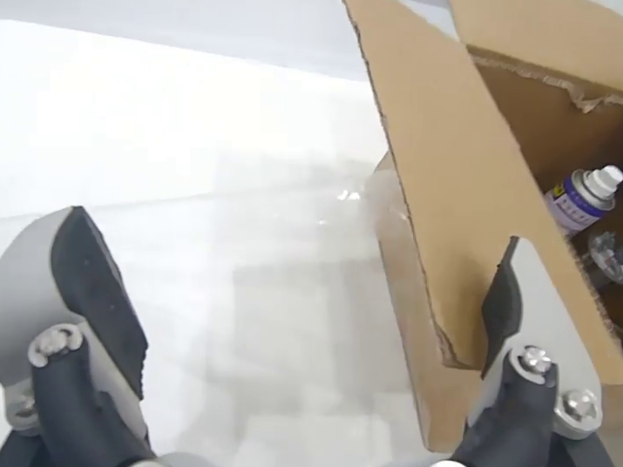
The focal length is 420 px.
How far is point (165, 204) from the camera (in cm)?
33.2
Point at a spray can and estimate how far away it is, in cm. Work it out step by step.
Pixel: (579, 191)
Endpoints: (572, 173), (602, 217)
Span in the image = √((602 - 572)² + (217 - 173)²) = 53 px
Actual span ≈ 4.4 cm
Depth = focal length · actual span / span in the image = 420 · 4.4 / 53 = 34.9 cm
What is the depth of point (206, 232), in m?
0.329
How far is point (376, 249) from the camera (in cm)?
37.2
